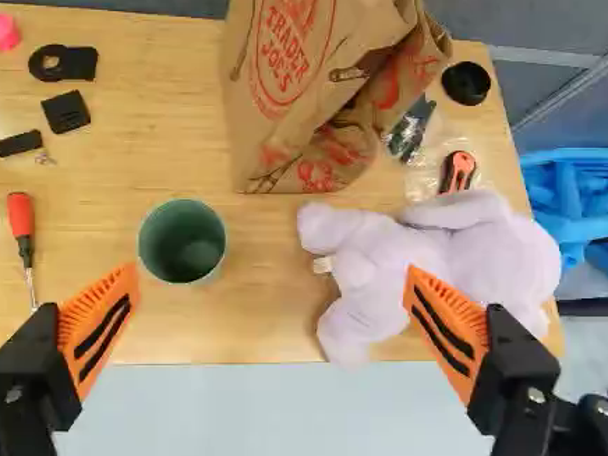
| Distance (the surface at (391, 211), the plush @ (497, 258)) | 8.1 inches |
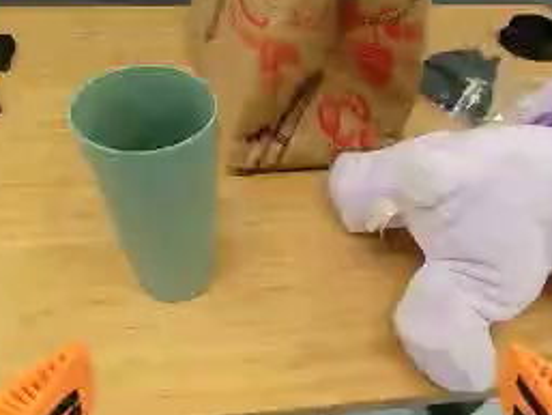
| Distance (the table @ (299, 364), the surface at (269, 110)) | 9.2 inches |
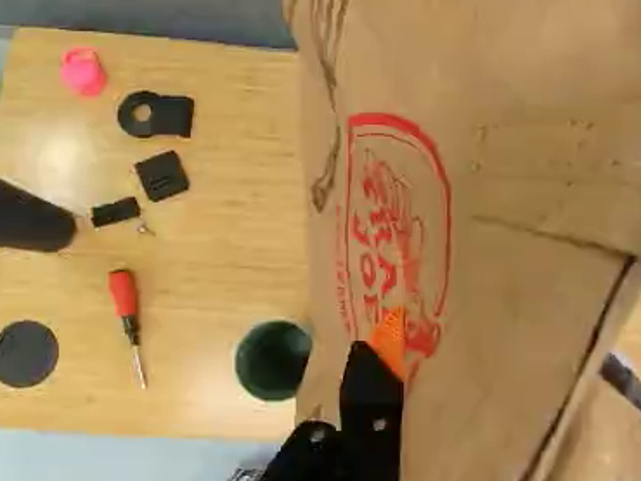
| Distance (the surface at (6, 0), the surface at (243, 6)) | 15.1 inches |
